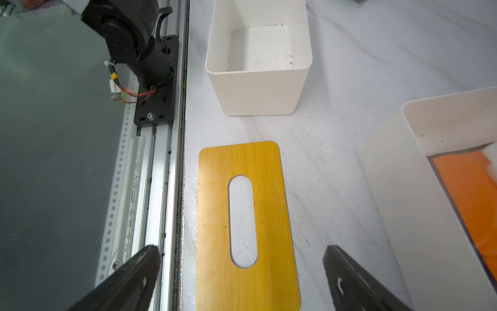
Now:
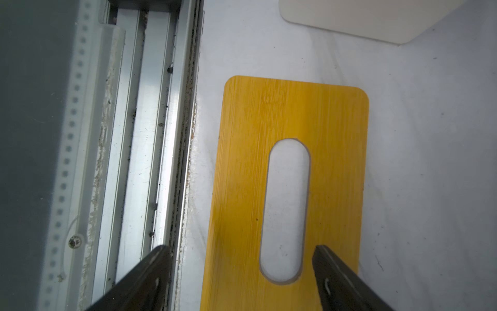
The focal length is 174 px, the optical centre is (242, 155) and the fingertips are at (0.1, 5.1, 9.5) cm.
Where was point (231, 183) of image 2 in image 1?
[208, 208]
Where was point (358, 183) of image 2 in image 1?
[281, 192]
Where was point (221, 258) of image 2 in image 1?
[206, 257]
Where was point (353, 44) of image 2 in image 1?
[265, 119]
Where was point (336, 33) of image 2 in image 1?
[255, 116]
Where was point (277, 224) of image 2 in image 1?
[239, 228]
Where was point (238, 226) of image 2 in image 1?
[215, 234]
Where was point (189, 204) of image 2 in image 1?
[185, 227]
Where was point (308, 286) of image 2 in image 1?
[263, 265]
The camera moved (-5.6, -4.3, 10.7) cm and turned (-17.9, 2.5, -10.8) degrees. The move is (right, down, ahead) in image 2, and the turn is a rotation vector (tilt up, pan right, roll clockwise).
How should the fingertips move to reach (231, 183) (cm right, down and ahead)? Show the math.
Same point in image 1: (208, 208)
Lens distortion: small, but non-square pixels can throw off triangulation
Depth by eye ≈ 15.1 cm
Right of the camera ≈ -1.0 cm
Down from the camera ≈ 2.2 cm
Offset = (right, down, depth) − fingertips = (-1.0, 2.2, 15.1) − (0.1, 5.1, 9.5) = (-1.1, -2.9, 5.6) cm
Between the fingers? no
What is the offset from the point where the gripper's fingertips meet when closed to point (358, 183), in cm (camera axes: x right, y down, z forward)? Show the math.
Same point in image 1: (281, 192)
Lens distortion: small
Without the rotation = (281, 192) rotated by (17.9, -2.5, 10.8) degrees = (270, 143)
Shift in x = 270 − 358 = -88 px
Pixels from centre = 270 − 242 = 28 px
Depth = (focal length × move right − pixels from centre × move ahead) ÷ shift = (174 × (-5.6) − 28 × 10.7) ÷ (-88) = (-974.4 − 299.6) ÷ (-88) = -1274 ÷ (-88) = 14.5 cm
Right of the camera ≈ 9.8 cm
Down from the camera ≈ 2.1 cm
Offset = (right, down, depth) − fingertips = (9.8, 2.1, 14.5) − (0.1, 5.1, 9.5) = (9.7, -3.0, 5.0) cm
Between the fingers? no
